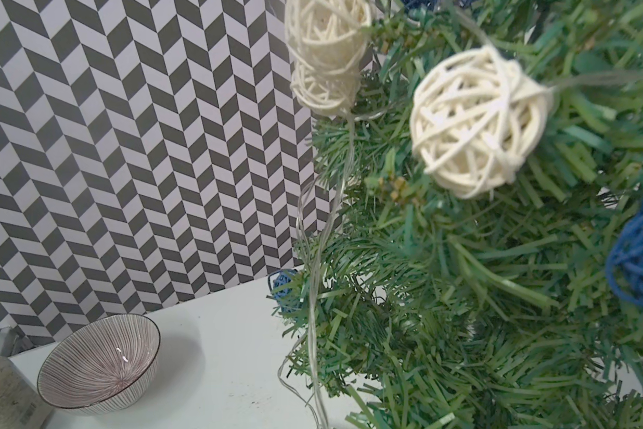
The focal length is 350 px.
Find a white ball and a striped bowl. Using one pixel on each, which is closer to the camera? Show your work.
White ball: pixel (482, 107), depth ≈ 7.7 cm
Striped bowl: pixel (97, 370), depth ≈ 39.6 cm
Compare the depths: 7.7 < 39.6
Answer: white ball
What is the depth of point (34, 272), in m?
0.448
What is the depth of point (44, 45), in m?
0.346
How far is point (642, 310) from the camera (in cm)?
10.4
